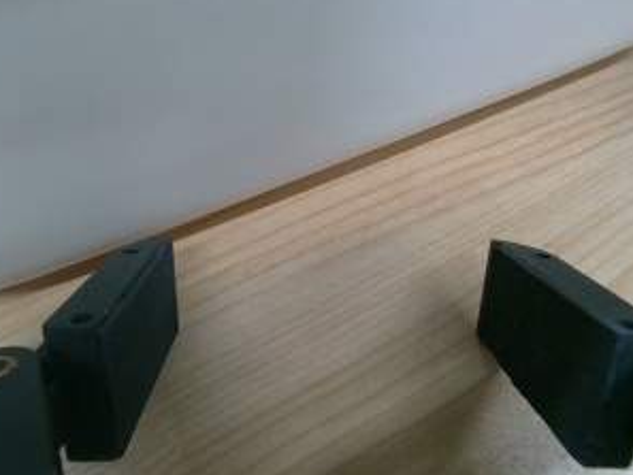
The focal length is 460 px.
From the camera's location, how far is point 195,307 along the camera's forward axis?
0.107 m

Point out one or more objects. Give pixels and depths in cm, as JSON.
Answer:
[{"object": "bin wall", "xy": [152, 116], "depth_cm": 7.4}]

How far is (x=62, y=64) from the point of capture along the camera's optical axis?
60 mm

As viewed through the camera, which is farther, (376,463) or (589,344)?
(376,463)

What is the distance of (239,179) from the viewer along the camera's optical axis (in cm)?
10.3

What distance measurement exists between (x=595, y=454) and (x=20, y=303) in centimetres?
11.7

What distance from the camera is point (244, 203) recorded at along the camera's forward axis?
4.81 inches

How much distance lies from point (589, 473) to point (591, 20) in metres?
0.104

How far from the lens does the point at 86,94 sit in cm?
6.5

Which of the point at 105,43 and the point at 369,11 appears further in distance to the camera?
the point at 369,11

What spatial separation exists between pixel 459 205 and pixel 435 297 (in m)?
0.028

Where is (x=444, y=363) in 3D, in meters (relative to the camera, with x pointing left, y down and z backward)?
(-0.028, 0.028, -0.105)

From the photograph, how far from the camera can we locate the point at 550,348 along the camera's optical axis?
75 mm

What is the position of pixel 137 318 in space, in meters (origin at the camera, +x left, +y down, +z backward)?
(0.028, 0.013, -0.071)

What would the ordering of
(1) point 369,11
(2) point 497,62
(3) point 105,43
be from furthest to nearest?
(2) point 497,62 > (1) point 369,11 > (3) point 105,43

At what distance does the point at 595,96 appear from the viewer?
150mm

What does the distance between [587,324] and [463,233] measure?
0.185 feet

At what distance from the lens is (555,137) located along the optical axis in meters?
0.140
